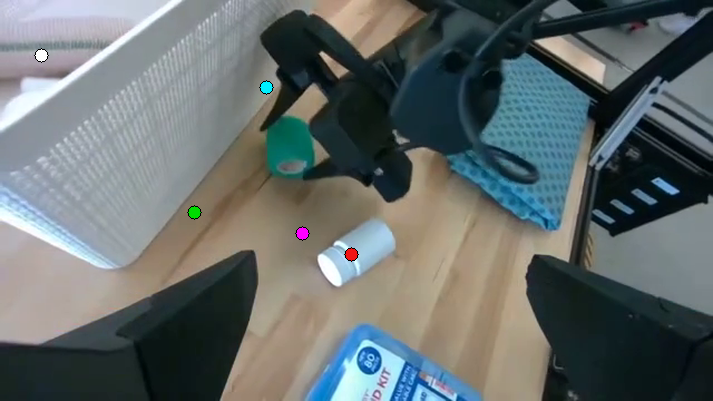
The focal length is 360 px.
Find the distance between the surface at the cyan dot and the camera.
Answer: Relative to the camera, the surface at the cyan dot sits at a depth of 40.1 centimeters.
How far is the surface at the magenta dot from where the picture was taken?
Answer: The surface at the magenta dot is at a depth of 37.2 centimeters.
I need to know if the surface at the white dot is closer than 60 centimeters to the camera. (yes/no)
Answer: yes
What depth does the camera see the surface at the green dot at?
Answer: The picture puts the surface at the green dot at a depth of 34.8 centimeters.
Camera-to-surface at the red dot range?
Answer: Along the camera's viewing axis, the surface at the red dot is 34.1 centimeters out.
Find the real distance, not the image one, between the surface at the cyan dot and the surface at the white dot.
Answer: The actual distance between the surface at the cyan dot and the surface at the white dot is close to 21.0 centimeters.
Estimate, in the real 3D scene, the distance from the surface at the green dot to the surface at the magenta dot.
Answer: As the crow flies, the surface at the green dot to the surface at the magenta dot is 10.6 centimeters.
